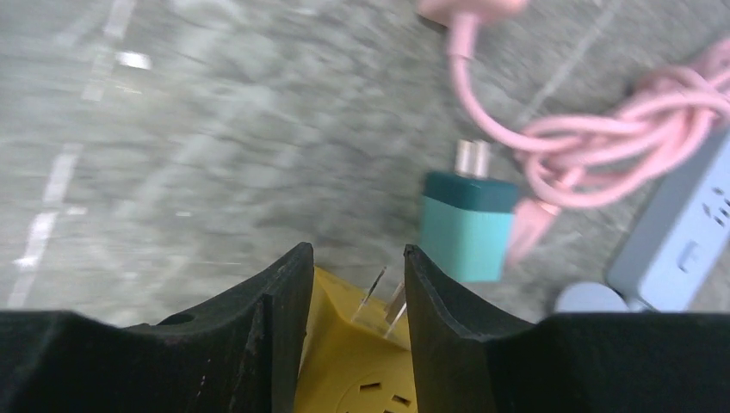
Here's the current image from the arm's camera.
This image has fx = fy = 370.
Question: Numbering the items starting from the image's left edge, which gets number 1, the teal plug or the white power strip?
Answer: the teal plug

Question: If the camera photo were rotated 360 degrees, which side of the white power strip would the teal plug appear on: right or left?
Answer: left

